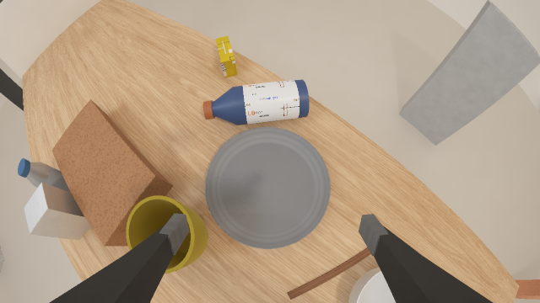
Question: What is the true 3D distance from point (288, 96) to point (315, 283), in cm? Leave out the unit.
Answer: 27.6

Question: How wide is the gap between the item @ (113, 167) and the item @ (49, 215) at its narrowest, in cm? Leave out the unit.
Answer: 0.7

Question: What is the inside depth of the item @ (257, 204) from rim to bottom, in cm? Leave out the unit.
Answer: 1.3

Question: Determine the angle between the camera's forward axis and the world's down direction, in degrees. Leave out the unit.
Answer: 21

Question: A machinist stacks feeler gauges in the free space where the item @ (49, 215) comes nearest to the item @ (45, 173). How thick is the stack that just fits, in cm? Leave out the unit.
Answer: 3.7

